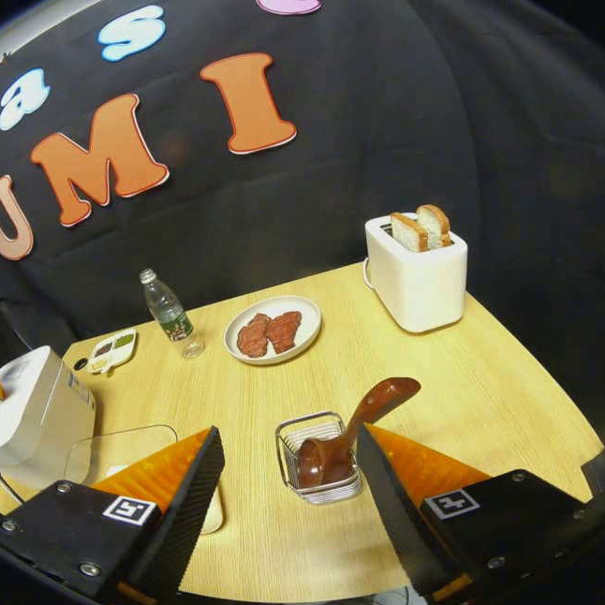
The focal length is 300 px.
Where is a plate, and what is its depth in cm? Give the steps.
Pixel: (291, 302)
Edges: (225, 346), (321, 315)
Size in pixels = √((321 - 225)² + (346 - 315)²) = 101 px
Actual size ≈ 20.5 cm
Distance from the camera = focal length · actual size / size in pixels = 300 · 20.5 / 101 = 60.9 cm
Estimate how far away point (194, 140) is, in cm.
57.8
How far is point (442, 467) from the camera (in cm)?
8.9
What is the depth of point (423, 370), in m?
0.40
